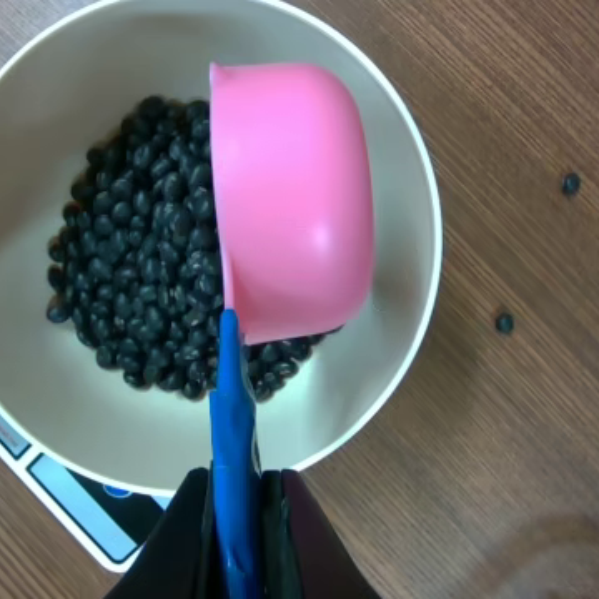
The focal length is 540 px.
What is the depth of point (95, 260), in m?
0.227
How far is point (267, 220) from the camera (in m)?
0.128
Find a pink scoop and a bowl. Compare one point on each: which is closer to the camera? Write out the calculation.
Pink scoop: pixel (292, 172), depth ≈ 12.8 cm
Bowl: pixel (132, 49), depth ≈ 19.9 cm
Depths: 12.8 < 19.9
Answer: pink scoop
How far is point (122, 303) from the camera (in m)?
0.228
